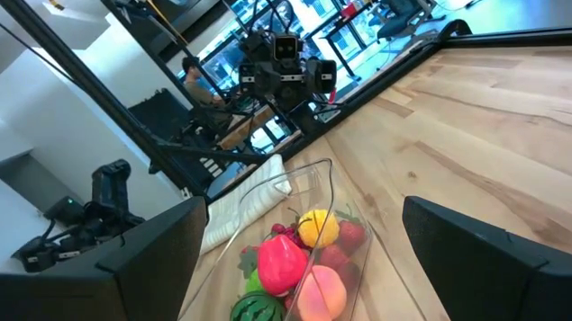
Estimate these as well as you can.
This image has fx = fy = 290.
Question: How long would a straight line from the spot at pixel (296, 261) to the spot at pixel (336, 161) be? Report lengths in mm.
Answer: They're about 309 mm apart.

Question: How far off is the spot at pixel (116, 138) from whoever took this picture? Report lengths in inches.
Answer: It's roughly 148.1 in from the lens.

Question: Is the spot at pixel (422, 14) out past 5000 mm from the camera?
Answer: no

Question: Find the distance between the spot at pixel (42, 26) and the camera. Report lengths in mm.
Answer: The spot at pixel (42, 26) sits about 641 mm away.

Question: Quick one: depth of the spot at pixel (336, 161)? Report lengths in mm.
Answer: Somewhere near 586 mm.

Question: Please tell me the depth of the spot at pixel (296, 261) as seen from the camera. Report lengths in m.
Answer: That's 0.309 m.

